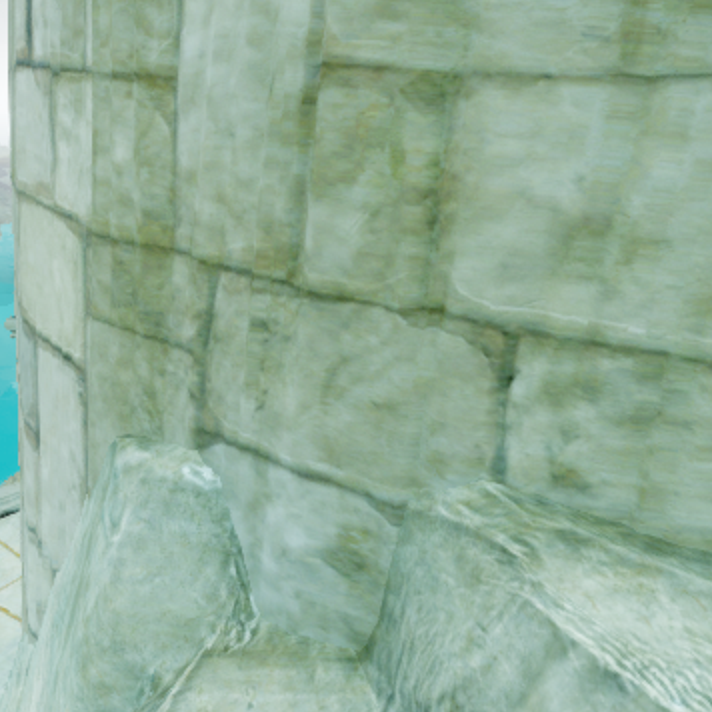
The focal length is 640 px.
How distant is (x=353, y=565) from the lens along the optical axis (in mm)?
1282

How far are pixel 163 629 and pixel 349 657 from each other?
0.40m

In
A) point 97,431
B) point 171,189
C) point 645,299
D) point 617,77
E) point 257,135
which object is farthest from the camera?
point 97,431

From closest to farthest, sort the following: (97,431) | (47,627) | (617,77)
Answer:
(617,77), (97,431), (47,627)

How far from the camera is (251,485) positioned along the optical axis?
1357 millimetres

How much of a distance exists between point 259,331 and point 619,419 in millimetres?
653

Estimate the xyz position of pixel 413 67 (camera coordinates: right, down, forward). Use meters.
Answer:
(0.09, -0.46, 0.96)

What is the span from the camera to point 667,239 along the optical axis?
904 mm

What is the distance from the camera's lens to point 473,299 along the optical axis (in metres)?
1.03

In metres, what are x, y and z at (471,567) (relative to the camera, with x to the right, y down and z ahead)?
(0.18, 0.32, 1.06)

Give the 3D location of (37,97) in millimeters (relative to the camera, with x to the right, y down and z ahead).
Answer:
(-881, -716, 1674)

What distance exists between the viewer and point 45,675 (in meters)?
1.92

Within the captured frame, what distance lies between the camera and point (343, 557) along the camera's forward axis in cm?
128

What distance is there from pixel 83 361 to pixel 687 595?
56.1 inches

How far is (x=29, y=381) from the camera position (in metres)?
2.05

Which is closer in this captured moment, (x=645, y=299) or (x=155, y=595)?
(x=645, y=299)

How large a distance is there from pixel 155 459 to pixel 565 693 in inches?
36.5

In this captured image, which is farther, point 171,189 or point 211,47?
point 171,189

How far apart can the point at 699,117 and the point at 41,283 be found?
5.64 feet

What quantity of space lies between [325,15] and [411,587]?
3.26 ft

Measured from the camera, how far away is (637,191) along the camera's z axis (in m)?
0.90

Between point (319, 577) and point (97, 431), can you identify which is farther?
point (97, 431)

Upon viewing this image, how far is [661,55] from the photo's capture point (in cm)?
84
